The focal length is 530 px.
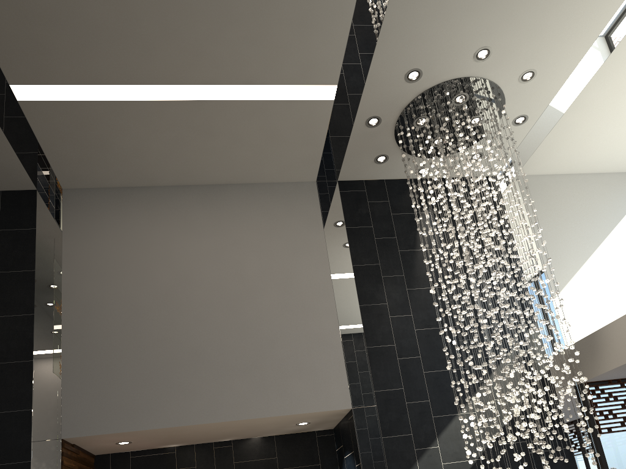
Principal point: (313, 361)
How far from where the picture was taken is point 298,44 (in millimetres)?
5029

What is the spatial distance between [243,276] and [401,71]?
112 inches

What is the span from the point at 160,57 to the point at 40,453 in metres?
4.14

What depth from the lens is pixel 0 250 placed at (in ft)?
20.3

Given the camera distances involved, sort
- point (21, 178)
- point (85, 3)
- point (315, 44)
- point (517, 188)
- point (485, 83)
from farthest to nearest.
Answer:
point (517, 188), point (21, 178), point (485, 83), point (315, 44), point (85, 3)

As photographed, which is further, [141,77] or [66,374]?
[66,374]

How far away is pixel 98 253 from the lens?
6.35m

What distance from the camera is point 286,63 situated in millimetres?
5211

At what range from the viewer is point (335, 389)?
20.4 feet

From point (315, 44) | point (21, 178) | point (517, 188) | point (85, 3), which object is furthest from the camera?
point (517, 188)

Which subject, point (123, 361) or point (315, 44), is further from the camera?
point (123, 361)

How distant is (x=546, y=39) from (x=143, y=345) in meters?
5.37

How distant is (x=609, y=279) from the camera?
23.8 feet

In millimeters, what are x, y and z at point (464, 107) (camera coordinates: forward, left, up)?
(5624, -1614, 2711)

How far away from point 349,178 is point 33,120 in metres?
3.78

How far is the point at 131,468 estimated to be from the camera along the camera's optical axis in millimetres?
6872

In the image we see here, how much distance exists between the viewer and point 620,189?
25.5 feet

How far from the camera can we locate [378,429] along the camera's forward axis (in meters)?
6.14

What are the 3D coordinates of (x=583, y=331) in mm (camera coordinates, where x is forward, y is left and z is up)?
(6925, -3554, 383)

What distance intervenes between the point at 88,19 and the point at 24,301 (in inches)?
120

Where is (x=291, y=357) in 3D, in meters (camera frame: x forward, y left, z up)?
(6.27, 0.26, 0.04)

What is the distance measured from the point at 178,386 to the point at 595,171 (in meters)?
6.69

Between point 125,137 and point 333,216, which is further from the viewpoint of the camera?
point 333,216
